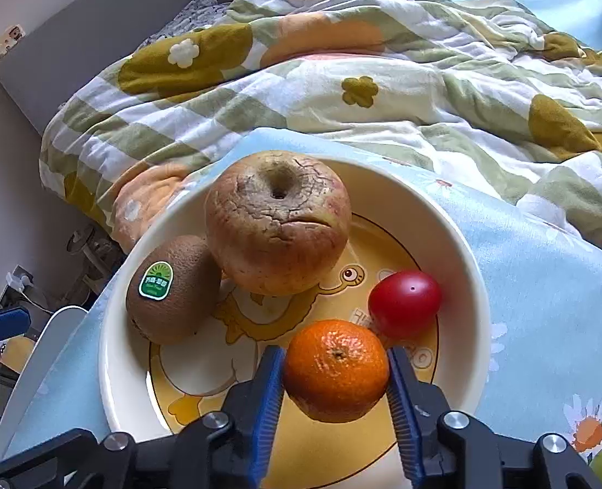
Q: Determine whether the kiwi at (171, 289) is positioned farther from the camera than the small orange mandarin at (336, 375).
A: Yes
Q: Determine whether the rumpled quilt at (387, 79) is positioned farther from the camera than the wrinkled brown apple at (277, 222).
A: Yes
Q: Determine whether the spot at pixel (198, 304) is positioned farther from the camera than the cream plate at (462, 249).
A: Yes
Q: Determine whether the red cherry tomato at (405, 304) is positioned farther from the camera than the spot at pixel (360, 246).
A: No
Q: Determine whether the spot at pixel (178, 375) is positioned farther from the camera than the spot at pixel (463, 39).
A: No
Q: Determine whether the spot at pixel (113, 124) is positioned farther from the camera than the spot at pixel (514, 359).
A: Yes
Q: How far from the camera would you say the spot at pixel (270, 323) is in millimeters?
A: About 174 mm
